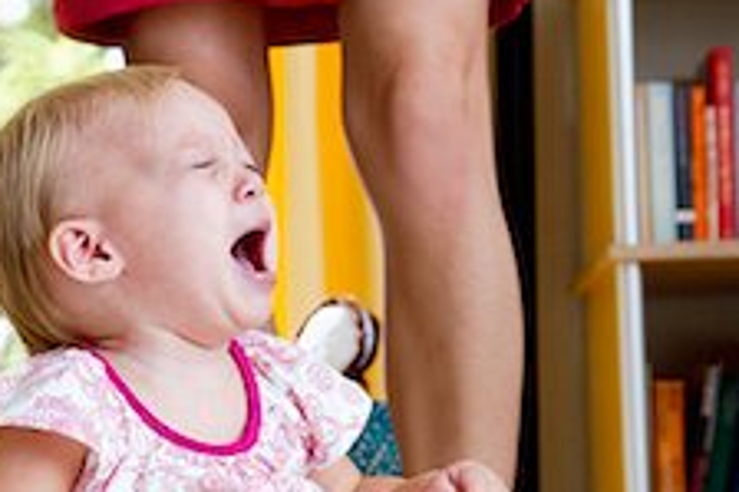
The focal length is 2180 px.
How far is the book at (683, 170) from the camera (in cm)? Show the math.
Edge pixels: (680, 81), (684, 239)
Physical span ≈ 22.0 cm
Apparent span = √((684 − 680)² + (239 − 81)²) = 158 px
Depth = focal length × physical span ÷ apparent span = 2180 × 22.0 ÷ 158 = 303.5 cm
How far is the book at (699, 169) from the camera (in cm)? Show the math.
Edge pixels: (697, 81), (700, 240)
Physical span ≈ 22.0 cm
Apparent span = √((700 − 697)² + (240 − 81)²) = 159 px
Depth = focal length × physical span ÷ apparent span = 2180 × 22.0 ÷ 159 = 301.6 cm
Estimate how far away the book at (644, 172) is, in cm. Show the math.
Edge pixels: (641, 82), (645, 243)
Physical span ≈ 22.3 cm
Apparent span = √((645 − 641)² + (243 − 82)²) = 161 px
Depth = focal length × physical span ÷ apparent span = 2180 × 22.3 ÷ 161 = 302.0 cm
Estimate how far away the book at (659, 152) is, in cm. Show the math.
Edge pixels: (659, 81), (663, 244)
Physical span ≈ 22.6 cm
Apparent span = √((663 − 659)² + (244 − 81)²) = 163 px
Depth = focal length × physical span ÷ apparent span = 2180 × 22.6 ÷ 163 = 302.3 cm
